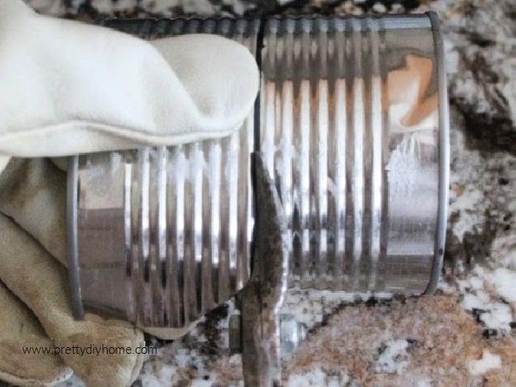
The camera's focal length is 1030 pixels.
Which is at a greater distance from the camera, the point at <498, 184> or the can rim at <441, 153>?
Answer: point at <498, 184>
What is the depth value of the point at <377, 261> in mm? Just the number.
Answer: 299
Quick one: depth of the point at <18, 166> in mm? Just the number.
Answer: 296
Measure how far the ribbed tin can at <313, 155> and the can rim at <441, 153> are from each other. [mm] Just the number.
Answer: 36
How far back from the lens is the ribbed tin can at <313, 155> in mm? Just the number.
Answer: 291
